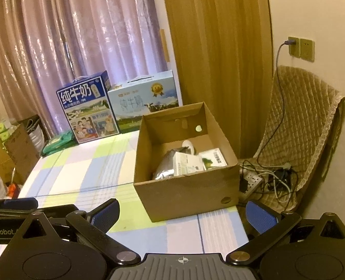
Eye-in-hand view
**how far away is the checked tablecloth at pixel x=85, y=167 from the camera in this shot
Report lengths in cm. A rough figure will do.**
69 cm

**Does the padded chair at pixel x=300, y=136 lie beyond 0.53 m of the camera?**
Yes

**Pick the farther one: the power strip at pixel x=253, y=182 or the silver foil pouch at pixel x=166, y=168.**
The power strip

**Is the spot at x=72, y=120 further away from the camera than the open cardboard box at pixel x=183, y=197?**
Yes

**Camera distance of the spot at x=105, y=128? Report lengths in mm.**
819 mm

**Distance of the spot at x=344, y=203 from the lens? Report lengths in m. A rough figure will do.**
0.49 m

